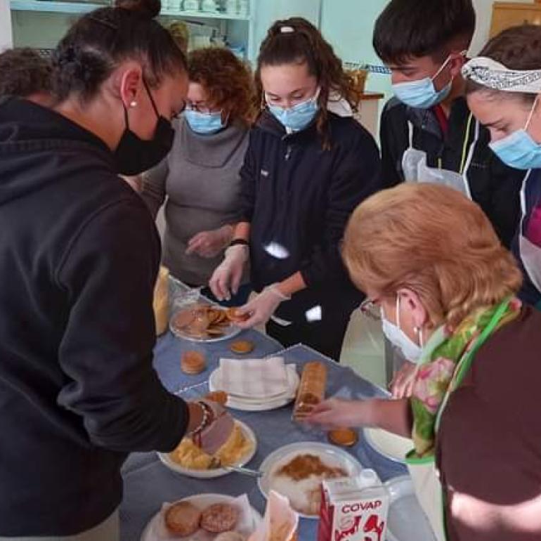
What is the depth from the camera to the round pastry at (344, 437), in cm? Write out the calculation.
Edges: (327, 436), (358, 438)
Physical span across the line of sight: about 6.1 cm
Apparent span = sqrt((358 - 327)^2 + (438 - 436)^2) = 31 px
Focal length: about 660 px
Depth = focal length * physical span / apparent span = 660 * 6.1 / 31 = 129.9 cm
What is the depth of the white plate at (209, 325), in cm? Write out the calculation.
Edges: (169, 328), (240, 328)
Physical span across the line of sight: about 18.7 cm
Apparent span = 240 - 169 = 71 px
Depth = focal length * physical span / apparent span = 660 * 18.7 / 71 = 173.8 cm
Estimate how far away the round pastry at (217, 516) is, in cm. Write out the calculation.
Edges: (200, 517), (240, 517)
Physical span across the line of sight: about 6.5 cm
Apparent span = 240 - 200 = 40 px
Depth = focal length * physical span / apparent span = 660 * 6.5 / 40 = 107.2 cm
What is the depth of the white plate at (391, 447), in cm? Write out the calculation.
Edges: (362, 432), (412, 449)
Physical span across the line of sight: about 10.2 cm
Apparent span = sqrt((412 - 362)^2 + (449 - 432)^2) = 53 px
Depth = focal length * physical span / apparent span = 660 * 10.2 / 53 = 127.0 cm
